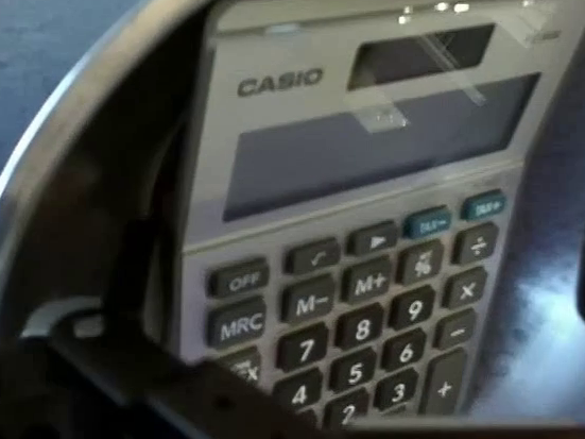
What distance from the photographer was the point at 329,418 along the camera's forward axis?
0.658 ft

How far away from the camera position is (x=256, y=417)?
9.1cm

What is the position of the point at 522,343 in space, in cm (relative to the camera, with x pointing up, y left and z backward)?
(-3.7, -6.9, -24.6)

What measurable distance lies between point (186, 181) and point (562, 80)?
96 mm

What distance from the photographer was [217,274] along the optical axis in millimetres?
155

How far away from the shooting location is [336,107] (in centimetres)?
14.6

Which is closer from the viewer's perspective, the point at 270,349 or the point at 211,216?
the point at 211,216

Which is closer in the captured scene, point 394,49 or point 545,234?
point 394,49

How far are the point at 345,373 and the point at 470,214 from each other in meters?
0.049

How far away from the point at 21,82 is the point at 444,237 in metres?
0.112

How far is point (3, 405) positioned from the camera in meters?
0.108

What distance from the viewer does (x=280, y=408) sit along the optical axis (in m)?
0.093

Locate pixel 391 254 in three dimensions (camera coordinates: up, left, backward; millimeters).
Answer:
(-8, -23, -186)

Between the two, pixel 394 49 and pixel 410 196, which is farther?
pixel 410 196

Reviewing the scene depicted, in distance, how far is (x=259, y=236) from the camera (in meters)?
0.157

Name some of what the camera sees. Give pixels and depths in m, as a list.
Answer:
- calculator (379, 149): 0.162 m

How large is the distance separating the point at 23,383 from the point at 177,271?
0.146ft

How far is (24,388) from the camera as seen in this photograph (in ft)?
0.360
